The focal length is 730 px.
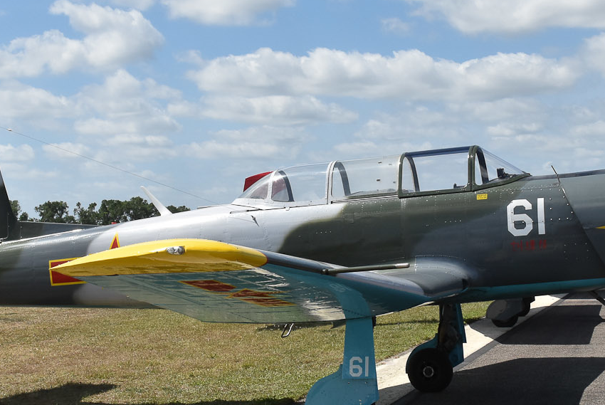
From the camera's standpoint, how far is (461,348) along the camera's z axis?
867 centimetres

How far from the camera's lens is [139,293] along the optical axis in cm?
544

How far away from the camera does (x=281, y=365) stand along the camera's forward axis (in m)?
9.99

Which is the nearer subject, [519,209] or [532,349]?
[519,209]

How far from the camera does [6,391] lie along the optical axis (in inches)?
356

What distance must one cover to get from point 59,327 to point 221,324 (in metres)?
3.87

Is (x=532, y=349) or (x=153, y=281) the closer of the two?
(x=153, y=281)

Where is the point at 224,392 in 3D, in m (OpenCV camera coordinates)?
(-0.92, 2.24, 8.41)

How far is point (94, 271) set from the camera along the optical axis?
14.5ft

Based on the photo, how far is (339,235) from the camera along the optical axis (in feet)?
25.4

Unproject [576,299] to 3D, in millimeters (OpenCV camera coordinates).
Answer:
(7283, 2594, 19439)

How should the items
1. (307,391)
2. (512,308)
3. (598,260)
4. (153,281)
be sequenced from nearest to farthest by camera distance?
(153,281)
(598,260)
(307,391)
(512,308)

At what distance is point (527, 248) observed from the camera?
7.20m

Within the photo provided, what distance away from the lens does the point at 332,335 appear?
12.7 meters

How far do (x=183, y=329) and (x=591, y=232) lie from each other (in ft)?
30.5

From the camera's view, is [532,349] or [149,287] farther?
[532,349]

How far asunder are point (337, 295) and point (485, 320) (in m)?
9.69

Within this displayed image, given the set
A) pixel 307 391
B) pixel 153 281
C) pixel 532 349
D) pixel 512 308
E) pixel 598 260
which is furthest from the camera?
pixel 512 308

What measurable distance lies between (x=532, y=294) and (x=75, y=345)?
877cm

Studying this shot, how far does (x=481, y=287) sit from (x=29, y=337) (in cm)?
1048

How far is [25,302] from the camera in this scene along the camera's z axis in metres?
8.82

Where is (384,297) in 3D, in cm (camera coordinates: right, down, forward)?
(68, 79, 599)

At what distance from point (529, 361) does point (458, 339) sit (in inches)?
78.0
